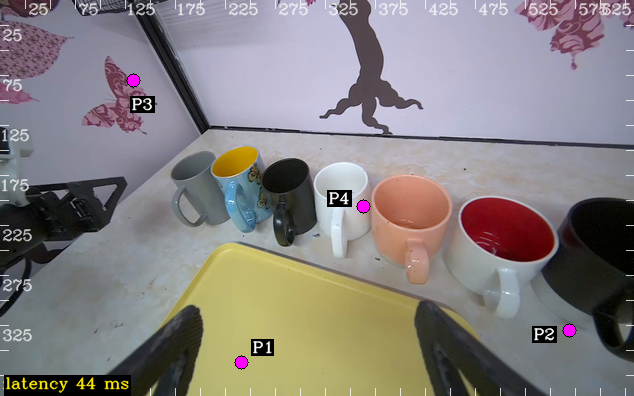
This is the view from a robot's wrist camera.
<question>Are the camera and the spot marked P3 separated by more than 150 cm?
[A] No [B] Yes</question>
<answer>A</answer>
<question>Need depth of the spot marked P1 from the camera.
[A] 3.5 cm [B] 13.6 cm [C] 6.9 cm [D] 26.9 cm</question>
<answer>D</answer>
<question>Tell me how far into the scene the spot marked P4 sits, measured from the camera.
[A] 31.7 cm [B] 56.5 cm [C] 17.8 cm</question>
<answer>A</answer>
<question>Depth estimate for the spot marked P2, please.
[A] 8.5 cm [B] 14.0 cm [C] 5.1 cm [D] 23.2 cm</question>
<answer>D</answer>
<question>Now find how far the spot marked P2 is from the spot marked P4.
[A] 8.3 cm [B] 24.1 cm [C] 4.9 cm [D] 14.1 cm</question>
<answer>B</answer>
